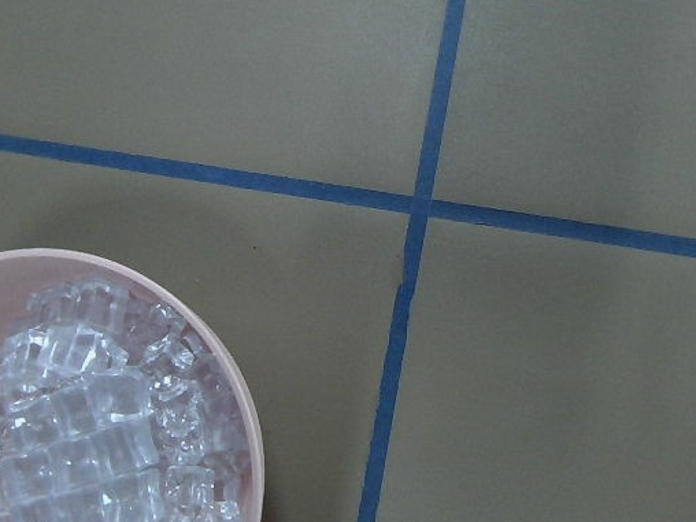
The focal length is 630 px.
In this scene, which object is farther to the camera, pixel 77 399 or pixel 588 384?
pixel 588 384

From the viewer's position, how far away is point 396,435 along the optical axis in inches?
13.71

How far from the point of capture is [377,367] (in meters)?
0.353

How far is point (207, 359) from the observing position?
30.9 centimetres

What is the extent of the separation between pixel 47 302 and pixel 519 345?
0.811 feet

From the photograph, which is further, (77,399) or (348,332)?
(348,332)

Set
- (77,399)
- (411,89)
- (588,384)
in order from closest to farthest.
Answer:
(77,399) < (588,384) < (411,89)

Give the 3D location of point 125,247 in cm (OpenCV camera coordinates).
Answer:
(-13.1, -0.8, 37.4)

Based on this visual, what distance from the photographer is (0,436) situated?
1.055ft

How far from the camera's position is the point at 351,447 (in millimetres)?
350

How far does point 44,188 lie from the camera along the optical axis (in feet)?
1.255

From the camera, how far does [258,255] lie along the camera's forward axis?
36.5 centimetres

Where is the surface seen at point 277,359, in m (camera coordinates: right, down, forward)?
(-0.040, 0.056, 0.359)

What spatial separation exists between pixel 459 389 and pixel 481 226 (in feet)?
0.299

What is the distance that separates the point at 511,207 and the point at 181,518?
9.29 inches

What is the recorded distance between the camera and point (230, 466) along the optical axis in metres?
0.304

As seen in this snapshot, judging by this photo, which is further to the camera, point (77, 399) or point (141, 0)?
point (141, 0)

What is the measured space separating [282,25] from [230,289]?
6.22 inches

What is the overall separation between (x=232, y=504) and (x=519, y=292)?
0.613ft

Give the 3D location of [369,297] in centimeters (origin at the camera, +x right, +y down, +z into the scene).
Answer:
(1.2, 2.1, 35.6)

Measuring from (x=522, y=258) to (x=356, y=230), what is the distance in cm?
9.3

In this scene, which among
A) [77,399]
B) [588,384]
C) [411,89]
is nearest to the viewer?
[77,399]

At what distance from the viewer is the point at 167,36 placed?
382mm
